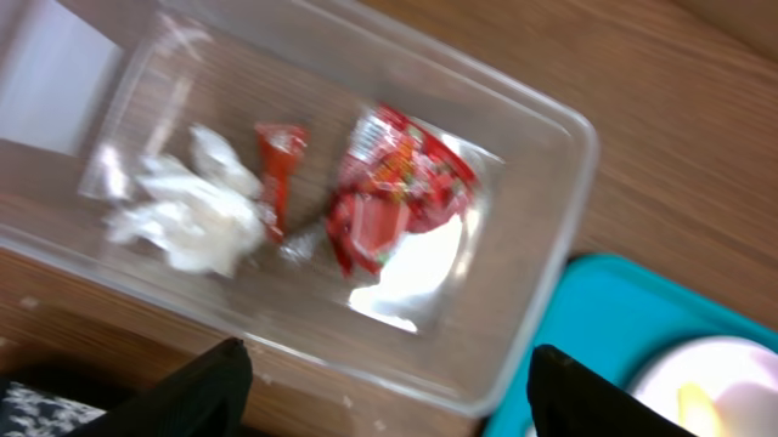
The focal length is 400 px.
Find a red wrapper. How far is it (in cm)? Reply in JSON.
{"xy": [282, 137], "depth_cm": 28.9}
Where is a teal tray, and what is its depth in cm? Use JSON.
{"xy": [623, 315], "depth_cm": 33.1}
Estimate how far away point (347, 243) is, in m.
0.269
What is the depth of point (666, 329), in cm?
33.5
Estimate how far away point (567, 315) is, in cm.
32.5
